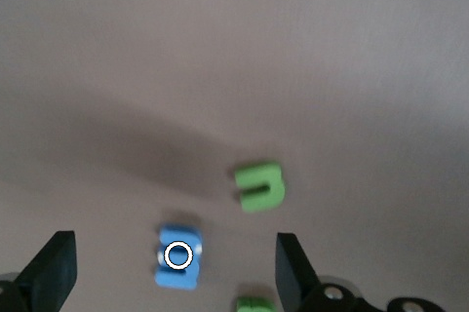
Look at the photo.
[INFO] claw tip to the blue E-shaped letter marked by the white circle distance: 5cm
